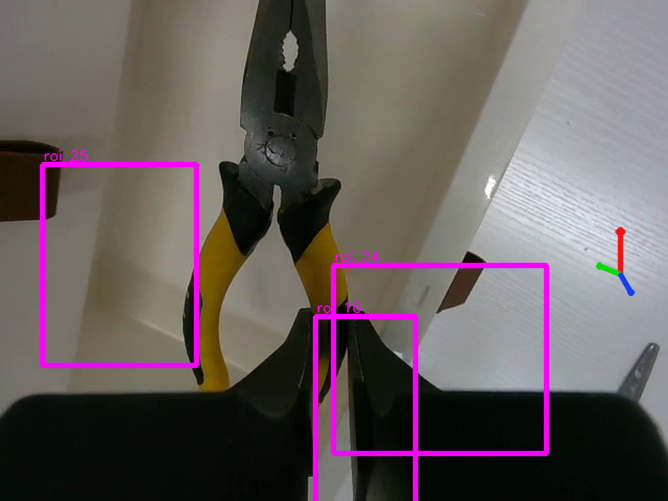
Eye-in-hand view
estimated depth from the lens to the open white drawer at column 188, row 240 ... 22.5 cm
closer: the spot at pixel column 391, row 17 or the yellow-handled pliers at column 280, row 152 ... the yellow-handled pliers at column 280, row 152
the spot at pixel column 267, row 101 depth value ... 9.5 cm
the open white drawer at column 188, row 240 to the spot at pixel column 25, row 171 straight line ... 11.7 cm
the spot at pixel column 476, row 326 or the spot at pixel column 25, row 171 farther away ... the spot at pixel column 476, row 326
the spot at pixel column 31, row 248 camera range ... 13.1 cm
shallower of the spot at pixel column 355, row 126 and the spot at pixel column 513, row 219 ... the spot at pixel column 355, row 126
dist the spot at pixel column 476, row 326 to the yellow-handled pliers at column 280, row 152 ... 22.7 cm
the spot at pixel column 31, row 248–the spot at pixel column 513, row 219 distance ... 24.7 cm
